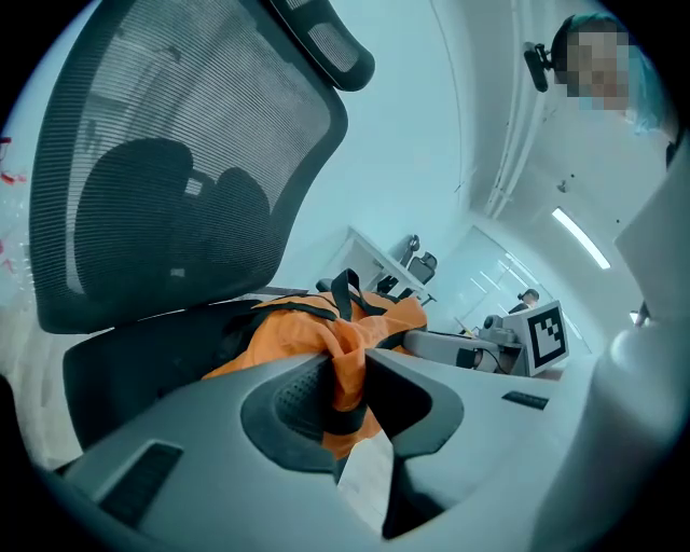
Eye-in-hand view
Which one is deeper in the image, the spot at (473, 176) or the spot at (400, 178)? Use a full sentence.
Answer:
Out of the spot at (400, 178) and the spot at (473, 176), the one further from the camera is the spot at (473, 176).
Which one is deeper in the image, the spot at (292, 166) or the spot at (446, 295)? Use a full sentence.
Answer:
Out of the spot at (446, 295) and the spot at (292, 166), the one further from the camera is the spot at (446, 295).
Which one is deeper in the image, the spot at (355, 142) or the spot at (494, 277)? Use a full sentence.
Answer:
Out of the spot at (494, 277) and the spot at (355, 142), the one further from the camera is the spot at (494, 277).
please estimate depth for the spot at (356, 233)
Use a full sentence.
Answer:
The photo places the spot at (356, 233) at a depth of 116.5 cm.
